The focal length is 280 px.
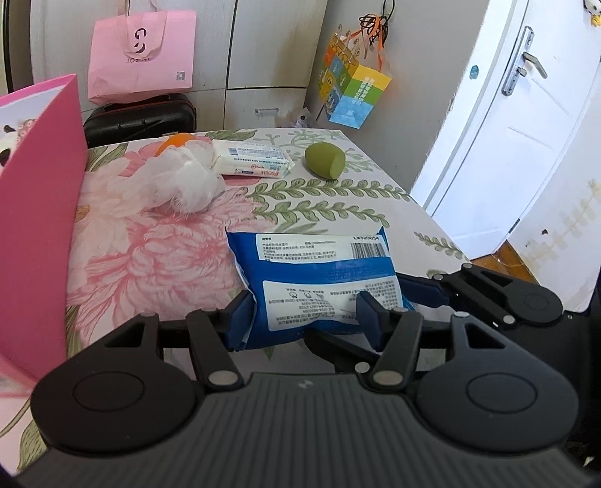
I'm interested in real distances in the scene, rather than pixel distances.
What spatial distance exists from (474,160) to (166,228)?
2.612ft

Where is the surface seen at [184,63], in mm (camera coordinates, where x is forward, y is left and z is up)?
(632, 331, 472)

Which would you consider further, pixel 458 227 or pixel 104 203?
pixel 458 227

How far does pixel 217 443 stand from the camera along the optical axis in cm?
3.8

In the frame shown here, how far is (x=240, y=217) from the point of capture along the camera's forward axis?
24.8 cm

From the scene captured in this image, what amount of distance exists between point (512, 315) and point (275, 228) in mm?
198

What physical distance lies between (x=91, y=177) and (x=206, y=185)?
0.512ft

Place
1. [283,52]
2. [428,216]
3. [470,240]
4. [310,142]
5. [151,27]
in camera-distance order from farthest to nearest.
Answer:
[470,240], [283,52], [151,27], [310,142], [428,216]

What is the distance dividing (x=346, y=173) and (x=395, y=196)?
67 mm

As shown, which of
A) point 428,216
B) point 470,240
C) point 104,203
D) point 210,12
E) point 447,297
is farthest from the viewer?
point 470,240

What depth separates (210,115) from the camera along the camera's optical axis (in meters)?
0.94

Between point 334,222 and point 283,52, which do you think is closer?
point 334,222

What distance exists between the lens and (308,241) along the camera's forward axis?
177 millimetres

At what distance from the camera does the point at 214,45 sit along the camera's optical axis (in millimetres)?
750

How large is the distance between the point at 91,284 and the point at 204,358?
0.17 m

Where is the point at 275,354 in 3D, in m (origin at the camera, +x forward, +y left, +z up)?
(0.167, 0.018, -0.078)

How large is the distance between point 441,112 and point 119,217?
0.65m

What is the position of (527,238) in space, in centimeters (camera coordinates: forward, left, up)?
(115.2, -120.0, -3.8)

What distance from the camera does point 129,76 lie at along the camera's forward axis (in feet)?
1.88

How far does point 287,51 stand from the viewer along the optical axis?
89.3cm

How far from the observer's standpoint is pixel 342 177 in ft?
1.09

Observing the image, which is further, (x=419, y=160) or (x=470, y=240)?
(x=470, y=240)

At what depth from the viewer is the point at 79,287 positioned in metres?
0.16
